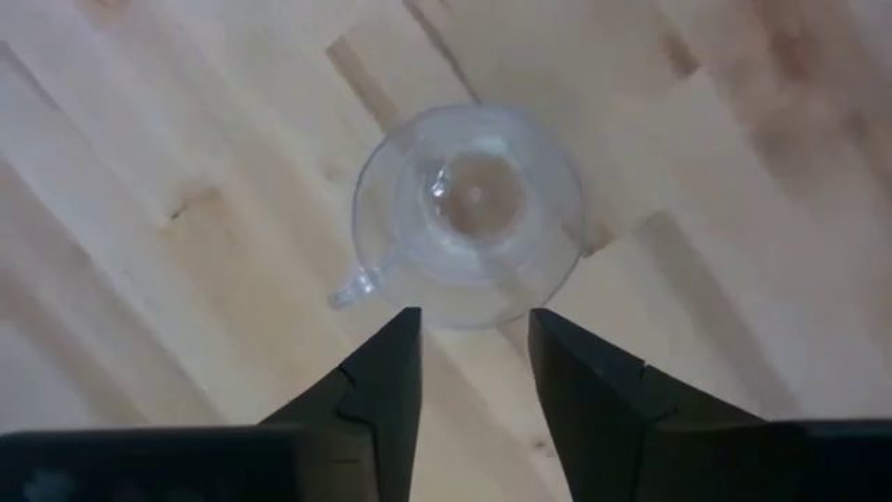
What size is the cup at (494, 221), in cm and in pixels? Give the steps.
Real span ~ 11.4 cm
Endpoints: (354, 196), (582, 237)
Span in pixels = sqrt((582 - 354)**2 + (237 - 196)**2) = 232 px
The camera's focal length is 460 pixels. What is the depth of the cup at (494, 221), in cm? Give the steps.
Distance = focal length * real span / span in pixels = 460 * 11.4 / 232 = 22.6 cm
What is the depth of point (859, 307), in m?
0.21
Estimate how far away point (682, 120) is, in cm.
20.4
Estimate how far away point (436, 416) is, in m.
0.25
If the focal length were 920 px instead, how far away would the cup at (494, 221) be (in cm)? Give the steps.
Distance = focal length * real span / span in pixels = 920 * 11.4 / 232 = 45.2 cm
